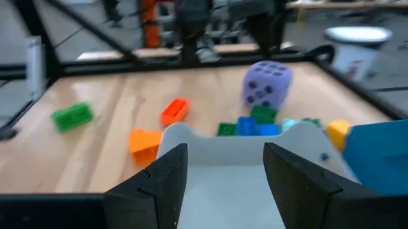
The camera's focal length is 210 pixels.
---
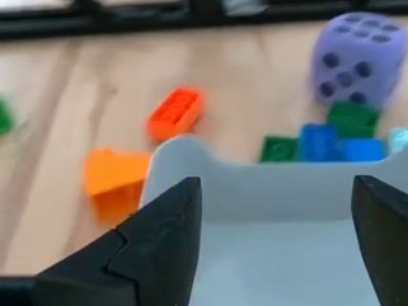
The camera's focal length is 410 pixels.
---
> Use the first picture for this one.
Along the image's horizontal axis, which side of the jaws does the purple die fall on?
right
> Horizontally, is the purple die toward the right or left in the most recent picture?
right
